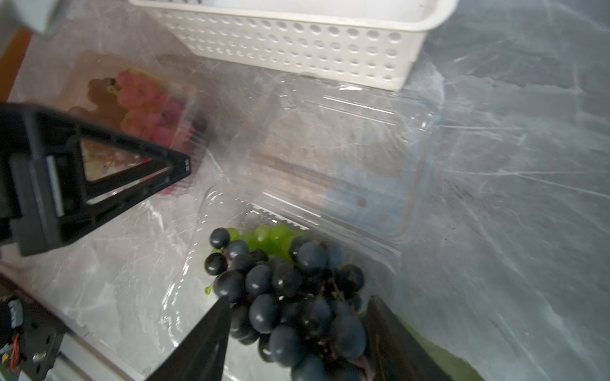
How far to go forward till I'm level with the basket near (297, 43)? 16.3 cm.
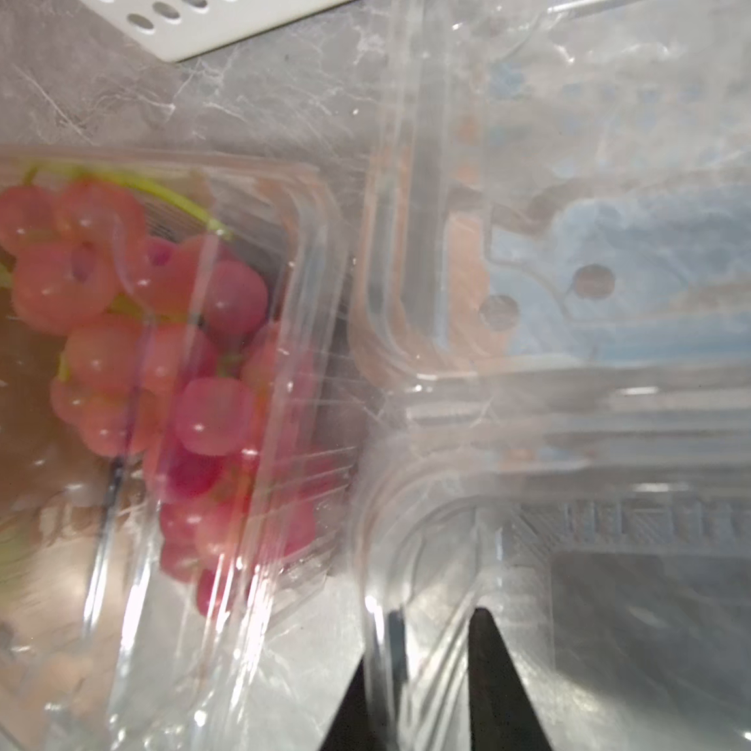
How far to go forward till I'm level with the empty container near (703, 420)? 3.7 cm.
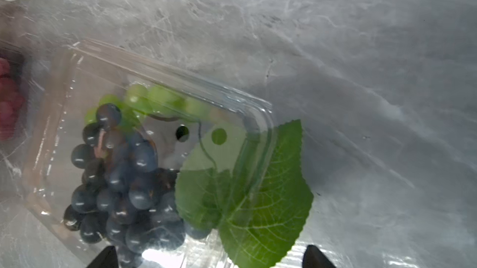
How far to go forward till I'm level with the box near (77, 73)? 20.6 cm.
